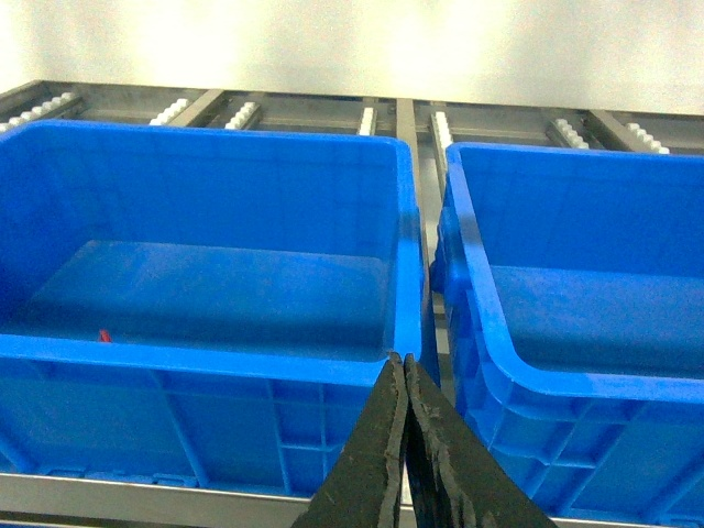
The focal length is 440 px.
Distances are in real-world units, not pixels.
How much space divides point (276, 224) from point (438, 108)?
2.231 ft

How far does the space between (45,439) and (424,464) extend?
0.329 metres

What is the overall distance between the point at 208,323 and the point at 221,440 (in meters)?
0.219

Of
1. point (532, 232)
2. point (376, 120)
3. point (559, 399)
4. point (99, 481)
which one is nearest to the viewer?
point (559, 399)

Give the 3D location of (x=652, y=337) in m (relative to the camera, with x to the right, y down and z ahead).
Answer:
(0.319, 0.068, 0.483)

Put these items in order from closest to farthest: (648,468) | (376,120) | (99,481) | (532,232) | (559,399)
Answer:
(559,399)
(648,468)
(99,481)
(532,232)
(376,120)

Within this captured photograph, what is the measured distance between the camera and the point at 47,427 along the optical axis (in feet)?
0.957

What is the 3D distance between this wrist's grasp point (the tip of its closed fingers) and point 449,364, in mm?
337

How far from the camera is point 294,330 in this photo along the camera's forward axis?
1.562 feet

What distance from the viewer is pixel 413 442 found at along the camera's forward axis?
86 mm

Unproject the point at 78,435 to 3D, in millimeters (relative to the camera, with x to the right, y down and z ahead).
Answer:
(-190, 107, 296)

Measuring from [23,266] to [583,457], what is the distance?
56.5 centimetres

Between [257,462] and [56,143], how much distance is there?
0.437 m

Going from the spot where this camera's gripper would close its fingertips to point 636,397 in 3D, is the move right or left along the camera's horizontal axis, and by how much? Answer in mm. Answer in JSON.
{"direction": "right", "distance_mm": 128}

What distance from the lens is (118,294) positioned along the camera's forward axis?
0.511 m

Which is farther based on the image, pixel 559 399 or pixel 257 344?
pixel 257 344

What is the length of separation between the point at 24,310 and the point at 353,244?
0.377 metres

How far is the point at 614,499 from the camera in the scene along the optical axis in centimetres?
30.5

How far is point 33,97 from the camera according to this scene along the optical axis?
3.439ft

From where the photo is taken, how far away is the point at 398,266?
30.3cm

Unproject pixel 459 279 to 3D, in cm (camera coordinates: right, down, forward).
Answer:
(7.1, 0.3, 32.0)

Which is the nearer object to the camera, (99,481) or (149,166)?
(99,481)

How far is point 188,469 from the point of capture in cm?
31.6

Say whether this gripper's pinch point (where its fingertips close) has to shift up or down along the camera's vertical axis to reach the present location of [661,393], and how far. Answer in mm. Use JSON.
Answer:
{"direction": "down", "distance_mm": 36}

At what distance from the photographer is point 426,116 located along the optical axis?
41.37 inches

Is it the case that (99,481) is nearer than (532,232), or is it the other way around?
(99,481)

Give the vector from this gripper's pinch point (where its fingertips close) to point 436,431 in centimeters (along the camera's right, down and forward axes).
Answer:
(0.4, 0.4, -2.6)
